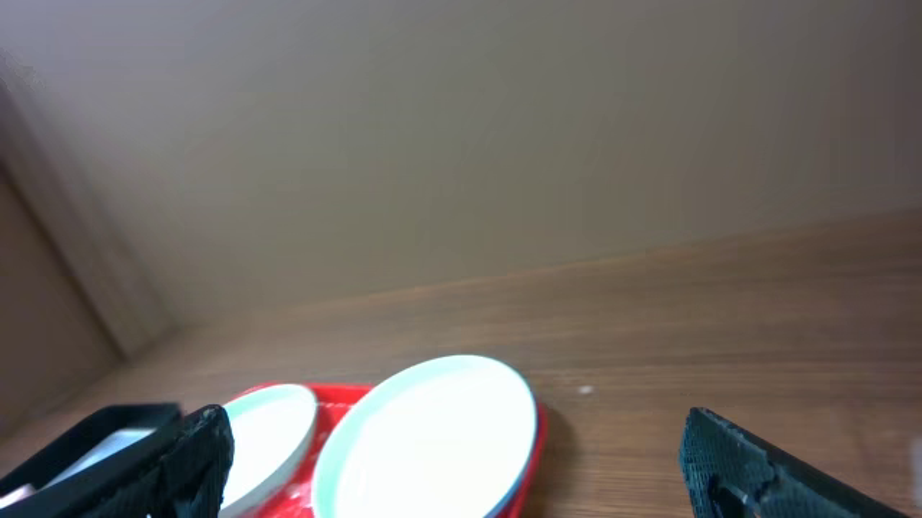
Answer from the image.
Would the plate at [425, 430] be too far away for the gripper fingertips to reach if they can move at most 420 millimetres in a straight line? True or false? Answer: false
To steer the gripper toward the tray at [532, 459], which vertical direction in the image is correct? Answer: down
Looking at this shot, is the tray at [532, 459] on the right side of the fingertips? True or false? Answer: true
